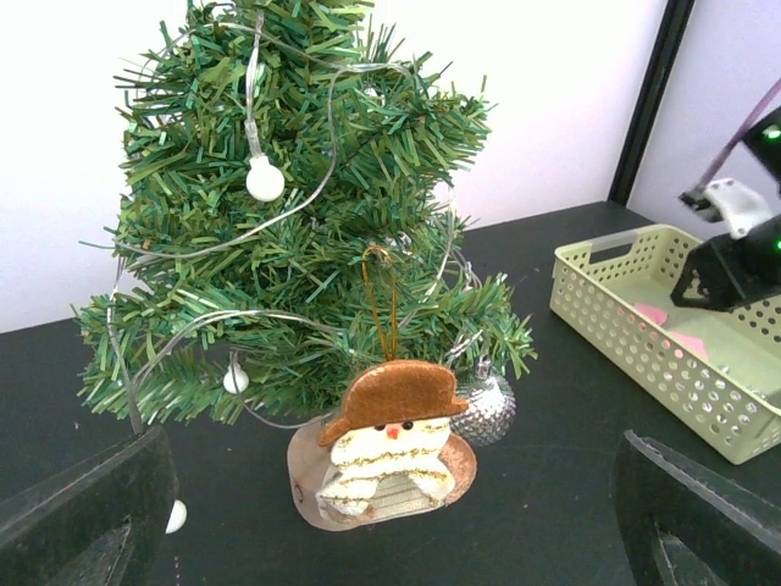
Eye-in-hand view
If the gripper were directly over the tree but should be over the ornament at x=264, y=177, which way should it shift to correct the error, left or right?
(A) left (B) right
A

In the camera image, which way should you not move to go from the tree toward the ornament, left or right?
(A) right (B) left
A

